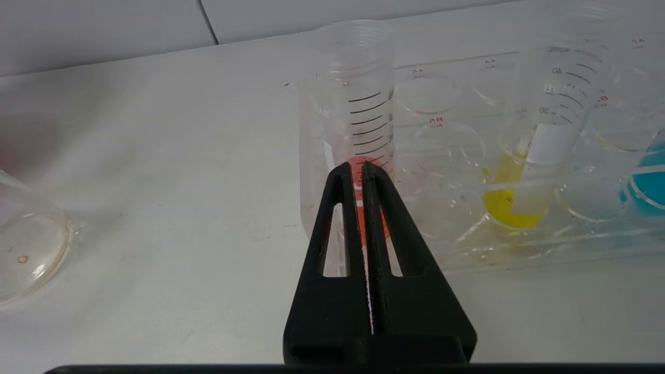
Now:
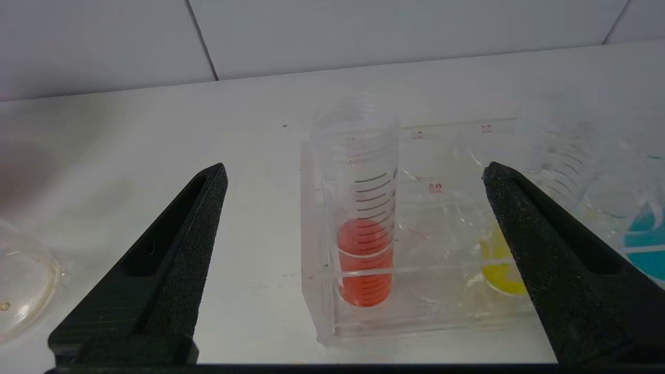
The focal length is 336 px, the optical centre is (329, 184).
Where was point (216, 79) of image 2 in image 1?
[216, 43]
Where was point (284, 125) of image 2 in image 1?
[284, 81]
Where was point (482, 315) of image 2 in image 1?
[488, 250]
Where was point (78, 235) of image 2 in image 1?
[88, 197]
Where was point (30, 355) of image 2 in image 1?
[52, 304]
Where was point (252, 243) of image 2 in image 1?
[255, 195]
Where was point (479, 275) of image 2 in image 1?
[485, 215]
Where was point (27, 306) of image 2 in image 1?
[43, 265]
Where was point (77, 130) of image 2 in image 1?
[81, 100]
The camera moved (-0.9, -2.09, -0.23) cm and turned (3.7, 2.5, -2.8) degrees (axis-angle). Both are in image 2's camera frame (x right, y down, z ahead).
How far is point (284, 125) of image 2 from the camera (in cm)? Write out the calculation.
Match in image 1: (284, 81)
Lens distortion: small
With the camera's turn undone = (284, 81) rotated by (-3.7, -2.5, 2.8) degrees = (274, 101)
Disparity in y = 101 - 125 = -24 px
Pixels from centre = 101 - 184 = -83 px
Depth = (focal length · move down - pixels from centre · move ahead) / disparity = (336 · (-2.09) - (-83) · (-0.23)) / (-24) = (-702.24 - 19.09) / (-24) = -721.33 / (-24) = 30.1 cm
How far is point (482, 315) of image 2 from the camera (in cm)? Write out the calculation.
Match in image 1: (488, 250)
Lens distortion: small
With the camera's turn undone = (488, 250) rotated by (-3.7, -2.5, 2.8) degrees = (469, 279)
Disparity in y = 279 - 315 = -36 px
Pixels from centre = 279 - 184 = 95 px
Depth = (focal length · move down - pixels from centre · move ahead) / disparity = (336 · (-2.09) - 95 · (-0.23)) / (-36) = (-702.24 - (-21.85)) / (-36) = -680.39 / (-36) = 18.9 cm
